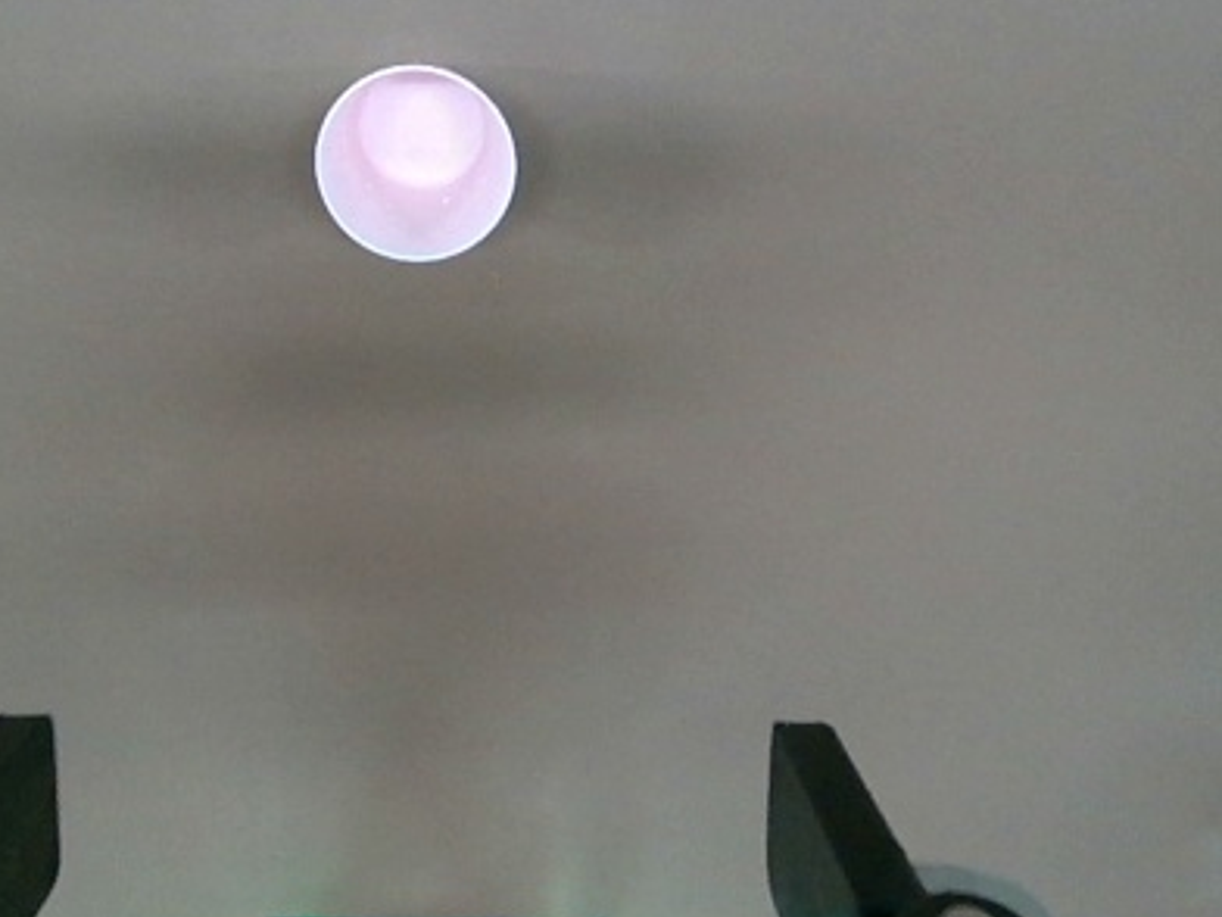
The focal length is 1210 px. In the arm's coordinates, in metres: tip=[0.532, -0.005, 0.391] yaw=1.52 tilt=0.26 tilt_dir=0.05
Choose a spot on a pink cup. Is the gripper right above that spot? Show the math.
Pink cup: at (419, 160)
Spot straight below the gripper: (446, 131)
Offset right in the image ≈ -0.012 m
Offset up in the image ≈ -0.013 m
Image right, in the arm's axes = (cos(yaw), sin(yaw)) = (cos(1.52), sin(1.52)) = (0.051, 0.999)
Image up, in the arm's axes = (-sin(yaw), cos(yaw)) = (-0.999, 0.051)
Move = offset right * image right + offset up * image up = -0.012 * (0.051, 0.999) + (-0.013) * (-0.999, 0.051) = (0.012, -0.013) m
Goal = tip + move = (0.532, -0.005) + (0.012, -0.013) = (0.544, -0.018) m
Length of the move = sqrt(0.012^2 + (-0.013)^2) = 0.018 m
Lined up (within 0.02 m)? 0.018 < 0.02, so yes
